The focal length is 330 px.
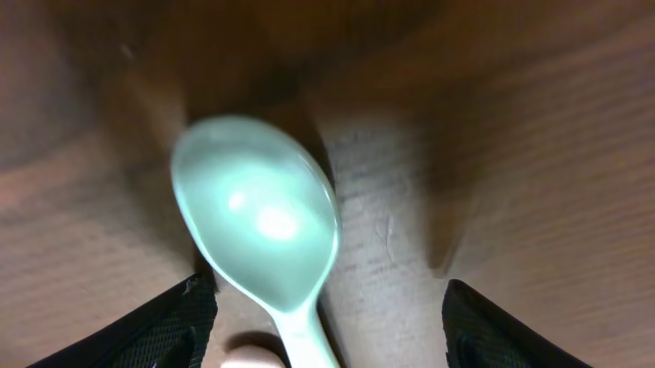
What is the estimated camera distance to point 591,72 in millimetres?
64

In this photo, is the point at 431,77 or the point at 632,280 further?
the point at 632,280

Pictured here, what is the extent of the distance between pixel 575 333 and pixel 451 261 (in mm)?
74

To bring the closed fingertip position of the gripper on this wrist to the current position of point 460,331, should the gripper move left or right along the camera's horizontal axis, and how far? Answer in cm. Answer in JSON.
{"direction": "right", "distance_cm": 3.4}

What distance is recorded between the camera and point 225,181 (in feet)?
0.218

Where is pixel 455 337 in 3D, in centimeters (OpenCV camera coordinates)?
(3.4, 4.0, 8.6)

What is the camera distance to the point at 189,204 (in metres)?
0.068

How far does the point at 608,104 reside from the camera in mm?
69

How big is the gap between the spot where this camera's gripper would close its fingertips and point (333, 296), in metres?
0.008

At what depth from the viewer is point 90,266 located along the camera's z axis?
88 mm

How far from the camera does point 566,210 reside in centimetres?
8.6

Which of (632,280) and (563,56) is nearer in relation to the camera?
(563,56)

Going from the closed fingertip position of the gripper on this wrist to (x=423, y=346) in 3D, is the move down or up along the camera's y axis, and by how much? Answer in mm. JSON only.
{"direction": "down", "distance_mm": 26}

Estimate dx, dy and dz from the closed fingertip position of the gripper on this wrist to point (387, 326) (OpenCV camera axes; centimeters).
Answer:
(2.2, 1.4, 1.8)

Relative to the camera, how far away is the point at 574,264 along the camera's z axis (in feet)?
0.326

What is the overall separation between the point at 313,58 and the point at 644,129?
0.074 metres

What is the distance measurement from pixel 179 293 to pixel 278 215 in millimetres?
31

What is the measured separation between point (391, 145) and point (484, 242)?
0.143 feet

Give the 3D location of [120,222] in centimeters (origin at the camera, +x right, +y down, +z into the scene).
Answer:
(-4.9, 1.0, 8.0)

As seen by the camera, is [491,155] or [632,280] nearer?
[491,155]

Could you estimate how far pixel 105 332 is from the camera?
0.198 feet

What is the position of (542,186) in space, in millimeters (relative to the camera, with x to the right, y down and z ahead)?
(54, 1, 81)

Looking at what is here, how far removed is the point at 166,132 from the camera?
6.7cm

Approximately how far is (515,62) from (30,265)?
124mm
